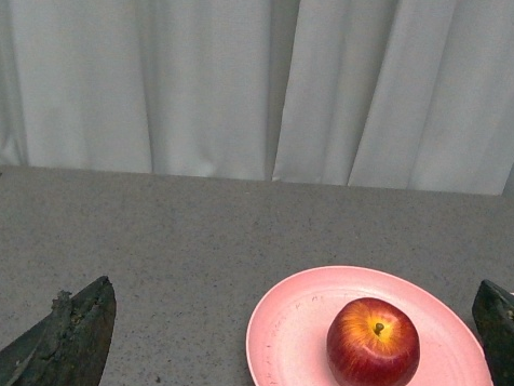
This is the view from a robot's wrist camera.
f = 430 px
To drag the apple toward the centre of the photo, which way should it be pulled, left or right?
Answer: Left.
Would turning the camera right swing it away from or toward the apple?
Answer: Toward.
